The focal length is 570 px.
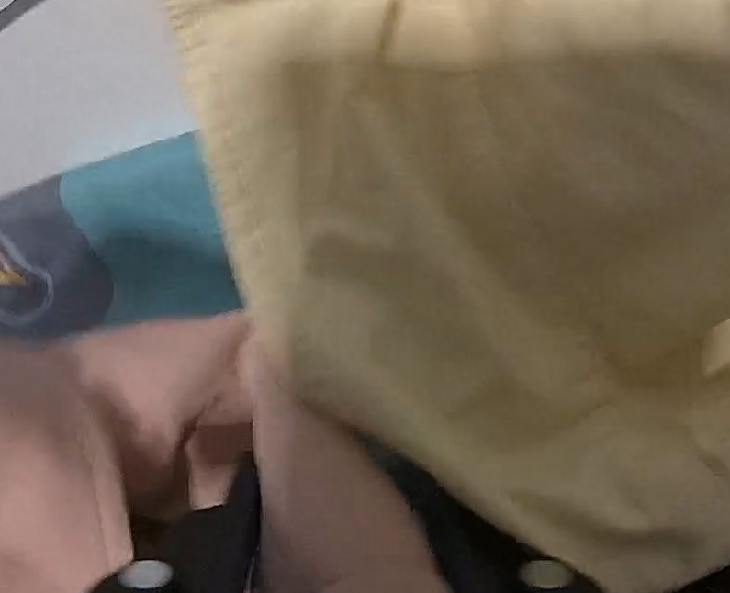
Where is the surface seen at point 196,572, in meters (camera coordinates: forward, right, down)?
(0.072, -0.024, 0.040)

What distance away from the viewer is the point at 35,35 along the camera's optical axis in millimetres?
207

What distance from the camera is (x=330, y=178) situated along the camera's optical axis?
0.321ft

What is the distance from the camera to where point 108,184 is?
26.8 cm

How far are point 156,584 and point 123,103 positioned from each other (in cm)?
24.0

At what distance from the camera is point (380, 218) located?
0.320 ft

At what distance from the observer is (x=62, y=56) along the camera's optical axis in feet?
0.72

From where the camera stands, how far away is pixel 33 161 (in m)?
0.30

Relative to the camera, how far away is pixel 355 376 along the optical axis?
0.319 ft

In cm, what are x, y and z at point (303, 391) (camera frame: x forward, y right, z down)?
(10.1, -1.1, 1.7)

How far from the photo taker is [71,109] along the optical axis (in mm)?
253

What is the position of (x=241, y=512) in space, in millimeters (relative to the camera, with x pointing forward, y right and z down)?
(89, -21, 37)

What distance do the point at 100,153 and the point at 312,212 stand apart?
0.775ft

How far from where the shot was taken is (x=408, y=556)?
3.21 inches

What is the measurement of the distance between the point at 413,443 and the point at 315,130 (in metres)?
0.06

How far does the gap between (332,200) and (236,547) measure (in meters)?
0.06
